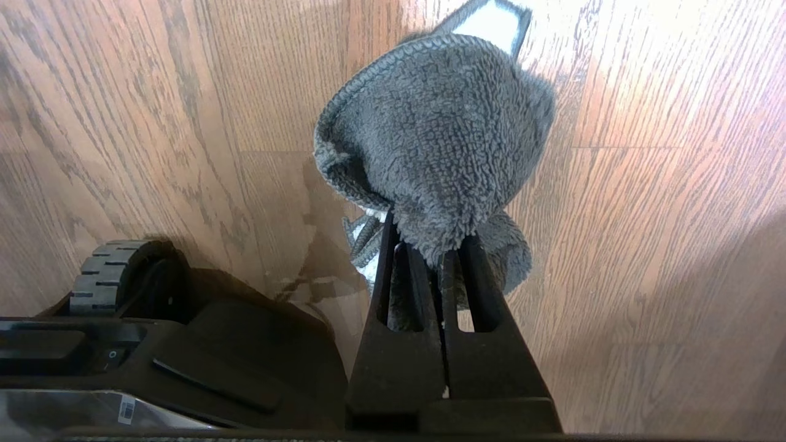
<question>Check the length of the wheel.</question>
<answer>It's about 4.8 in long.</answer>
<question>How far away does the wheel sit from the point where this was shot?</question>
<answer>Maybe 17.4 in.</answer>
